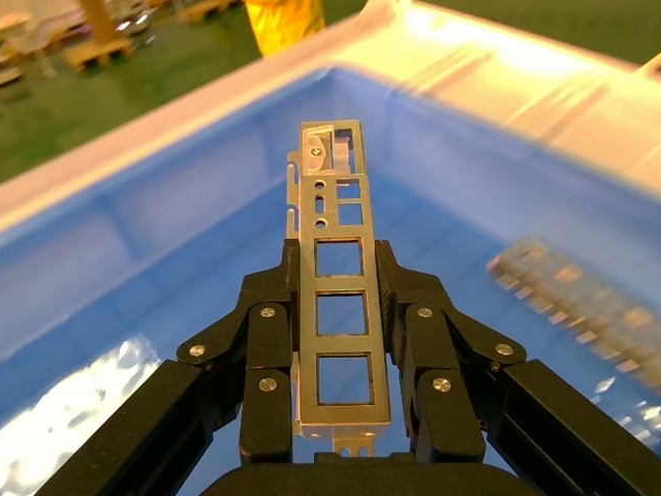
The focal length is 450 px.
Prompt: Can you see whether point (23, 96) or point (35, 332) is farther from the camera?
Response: point (23, 96)

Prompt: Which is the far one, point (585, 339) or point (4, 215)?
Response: point (4, 215)

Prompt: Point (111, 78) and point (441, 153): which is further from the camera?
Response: point (111, 78)

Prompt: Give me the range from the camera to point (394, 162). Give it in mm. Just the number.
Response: 344

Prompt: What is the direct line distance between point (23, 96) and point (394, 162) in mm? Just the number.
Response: 2747

